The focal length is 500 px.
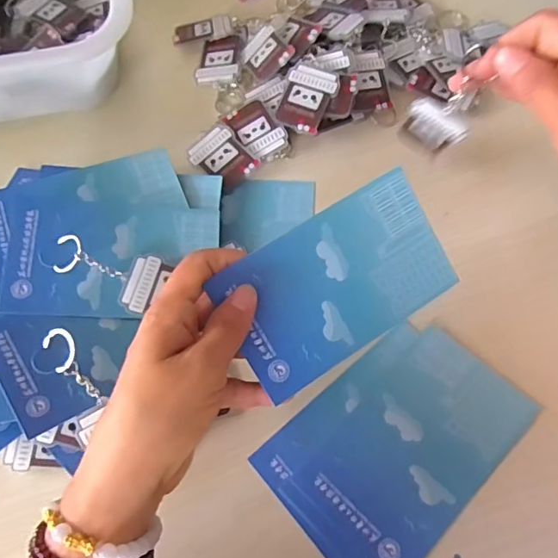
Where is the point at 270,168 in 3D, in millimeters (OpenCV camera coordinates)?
(-6, -85, 388)

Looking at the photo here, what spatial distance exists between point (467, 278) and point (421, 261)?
0.265 ft

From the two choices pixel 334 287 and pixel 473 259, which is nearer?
pixel 334 287

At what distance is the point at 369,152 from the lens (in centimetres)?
38.8

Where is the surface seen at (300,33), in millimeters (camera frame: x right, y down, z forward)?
(17, -201, 412)

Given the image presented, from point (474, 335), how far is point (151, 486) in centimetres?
23.7

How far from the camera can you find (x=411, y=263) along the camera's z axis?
29.6 centimetres

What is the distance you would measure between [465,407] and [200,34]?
37.1cm

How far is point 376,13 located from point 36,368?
1.231ft

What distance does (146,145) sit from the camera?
45.1 centimetres

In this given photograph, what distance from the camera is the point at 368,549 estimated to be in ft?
0.91

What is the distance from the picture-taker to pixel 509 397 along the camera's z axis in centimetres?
30.6

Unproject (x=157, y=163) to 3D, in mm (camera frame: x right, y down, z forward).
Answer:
(-90, -85, 370)

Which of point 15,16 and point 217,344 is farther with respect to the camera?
point 15,16

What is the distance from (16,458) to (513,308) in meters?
0.33

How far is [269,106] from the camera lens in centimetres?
40.2

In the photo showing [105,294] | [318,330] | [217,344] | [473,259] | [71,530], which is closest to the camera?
[71,530]

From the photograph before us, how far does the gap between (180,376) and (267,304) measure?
72 millimetres

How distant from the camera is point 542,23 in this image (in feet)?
0.87

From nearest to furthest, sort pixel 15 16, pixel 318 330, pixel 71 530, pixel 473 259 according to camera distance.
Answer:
pixel 71 530
pixel 318 330
pixel 473 259
pixel 15 16

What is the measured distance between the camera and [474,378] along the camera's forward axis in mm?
312

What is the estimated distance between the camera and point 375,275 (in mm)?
291

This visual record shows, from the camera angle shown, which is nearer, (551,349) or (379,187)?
(379,187)
